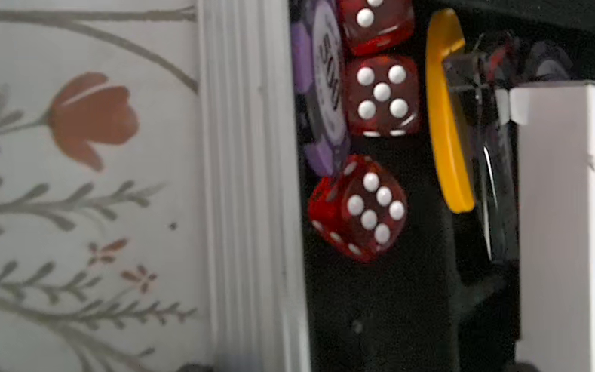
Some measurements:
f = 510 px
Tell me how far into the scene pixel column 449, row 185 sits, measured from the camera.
roughly 13.6 centimeters
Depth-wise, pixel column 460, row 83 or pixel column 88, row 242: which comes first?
pixel column 88, row 242
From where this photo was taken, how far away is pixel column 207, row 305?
roughly 11.1 centimeters
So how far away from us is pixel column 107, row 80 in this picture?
roughly 10.2 centimeters
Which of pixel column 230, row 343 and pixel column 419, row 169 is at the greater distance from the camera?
pixel column 419, row 169
